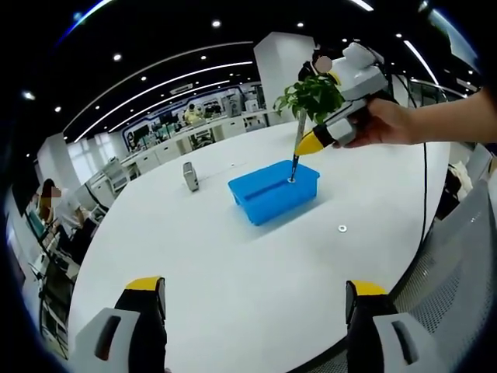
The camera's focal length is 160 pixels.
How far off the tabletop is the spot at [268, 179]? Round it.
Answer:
2 centimeters
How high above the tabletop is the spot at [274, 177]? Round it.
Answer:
2 centimeters
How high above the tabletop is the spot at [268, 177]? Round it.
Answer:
3 centimeters
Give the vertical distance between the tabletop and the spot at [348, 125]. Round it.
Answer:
17 centimeters
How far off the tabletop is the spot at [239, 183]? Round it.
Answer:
4 centimeters
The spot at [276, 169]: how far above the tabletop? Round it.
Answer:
4 centimeters
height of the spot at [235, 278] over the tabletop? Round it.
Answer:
0 centimeters
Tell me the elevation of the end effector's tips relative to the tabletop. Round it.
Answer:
10 centimeters
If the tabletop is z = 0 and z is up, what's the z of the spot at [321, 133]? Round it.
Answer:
16 centimeters
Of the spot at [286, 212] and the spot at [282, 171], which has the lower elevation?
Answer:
the spot at [286, 212]
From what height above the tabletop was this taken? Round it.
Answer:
21 centimeters
